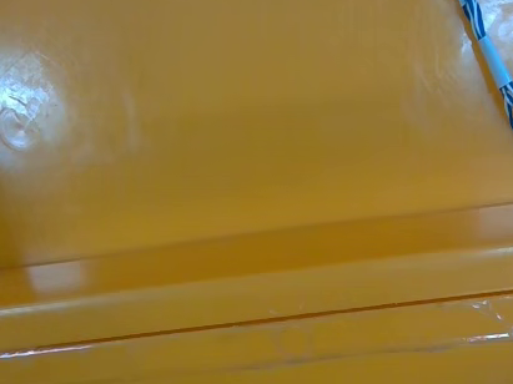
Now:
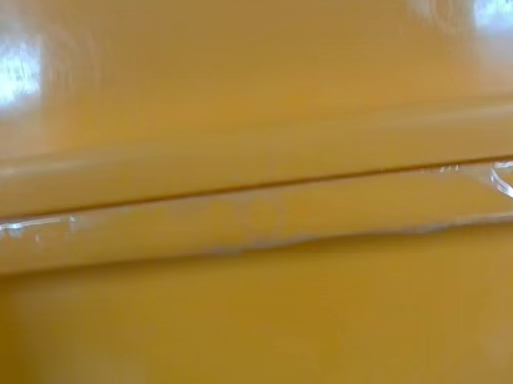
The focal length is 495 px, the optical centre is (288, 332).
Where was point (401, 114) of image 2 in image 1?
[409, 258]
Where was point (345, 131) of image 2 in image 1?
[361, 273]
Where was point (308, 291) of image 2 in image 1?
[326, 370]
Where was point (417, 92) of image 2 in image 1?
[422, 201]
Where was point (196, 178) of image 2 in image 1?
[235, 311]
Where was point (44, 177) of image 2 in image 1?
[104, 310]
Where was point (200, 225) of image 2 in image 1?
[238, 348]
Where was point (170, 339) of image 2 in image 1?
out of view
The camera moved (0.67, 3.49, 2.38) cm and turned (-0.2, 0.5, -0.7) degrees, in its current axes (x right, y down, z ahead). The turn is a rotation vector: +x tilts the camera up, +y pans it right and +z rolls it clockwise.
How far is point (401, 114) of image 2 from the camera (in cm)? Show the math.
Same point in image 1: (409, 258)
Lens distortion: small
Corrected for the turn = (409, 258) rotated by (0.2, -0.5, 0.7) degrees = (405, 258)
Shift in y = 258 - 114 = 144 px
Pixels from centre = 258 - 332 = -74 px
Depth = (focal length * move down - pixels from centre * move ahead) / shift = (495 * 3.49 - (-74) * 2.38) / 144 = (1727.55 - (-176.12)) / 144 = 1903.67 / 144 = 13.2 cm
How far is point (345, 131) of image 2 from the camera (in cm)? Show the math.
Same point in image 1: (361, 273)
Lens distortion: small
Corrected for the turn = (361, 273) rotated by (0.2, -0.5, 0.7) degrees = (357, 272)
Shift in y = 272 - 131 = 141 px
Pixels from centre = 272 - 332 = -60 px
Depth = (focal length * move down - pixels from centre * move ahead) / shift = (495 * 3.49 - (-60) * 2.38) / 141 = (1727.55 - (-142.8)) / 141 = 1870.35 / 141 = 13.3 cm
